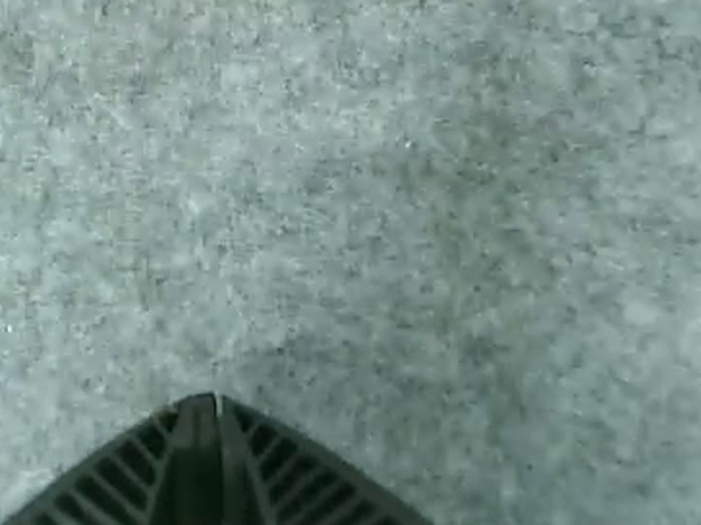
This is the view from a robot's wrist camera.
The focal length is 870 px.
Input: Tell me the distance from the viewpoint to the surface at (611,82). In millimetres, please. Leave out the unit.
Output: 178
Input: Tell me the distance from the viewpoint to the surface at (18,197). In millimetres, please. Leave out the unit.
Output: 162
Input: Tell me the distance from the viewpoint to the surface at (224,199). In millimetres, please. Leave out the unit.
Output: 165
Input: Tell me the distance from the viewpoint to the surface at (165,303). In millimetres, please. Leave out the unit.
Output: 158
Input: Tell me the distance from the viewpoint to the surface at (252,168). In millimetres, please. Leave out the unit.
Output: 167
Input: Tell me the distance from the viewpoint to the surface at (394,489). In millimetres, please. Leave out the unit.
Output: 152
Input: I want to know how far the surface at (350,414) is from the camera. In millimetres, please. Leave out the unit.
Output: 155
Input: What distance is there between the surface at (611,82) and the surface at (224,199), in millimetres? Leave out the unit.
Output: 79
